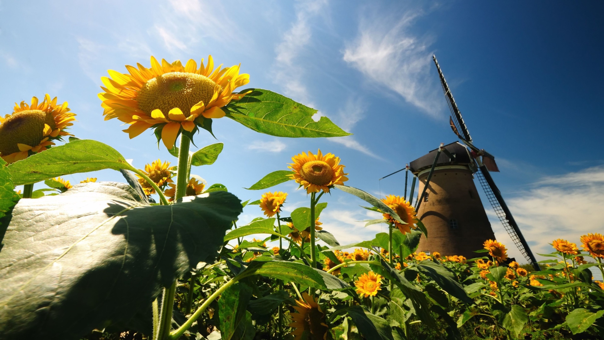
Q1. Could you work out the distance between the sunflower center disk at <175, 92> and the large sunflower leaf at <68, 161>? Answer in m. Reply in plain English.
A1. The large sunflower leaf at <68, 161> lies at a distance from the sunflower center disk at <175, 92> of about 0.188 metres.

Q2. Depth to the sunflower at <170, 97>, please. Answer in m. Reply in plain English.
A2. The distance from the camera to the sunflower at <170, 97> is 0.586 metres.

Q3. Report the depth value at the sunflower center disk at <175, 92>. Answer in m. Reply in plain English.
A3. The camera sees the sunflower center disk at <175, 92> at a depth of 0.595 metres.

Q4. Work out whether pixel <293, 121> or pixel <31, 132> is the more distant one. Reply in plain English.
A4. Between pixel <293, 121> and pixel <31, 132>, the more distant from the lens is pixel <31, 132>.

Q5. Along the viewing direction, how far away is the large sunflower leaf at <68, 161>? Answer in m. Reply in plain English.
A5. In camera coordinates, the large sunflower leaf at <68, 161> has a depth of 0.513 metres.

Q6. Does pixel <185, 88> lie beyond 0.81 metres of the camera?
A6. no

